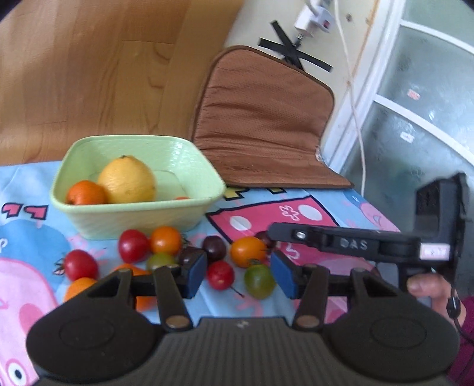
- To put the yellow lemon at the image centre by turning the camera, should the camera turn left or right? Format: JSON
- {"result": "left"}
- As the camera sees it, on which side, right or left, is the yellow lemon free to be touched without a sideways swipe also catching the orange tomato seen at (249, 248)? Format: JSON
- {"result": "left"}
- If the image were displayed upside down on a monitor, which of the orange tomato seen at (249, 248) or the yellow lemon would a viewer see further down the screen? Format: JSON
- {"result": "the yellow lemon"}
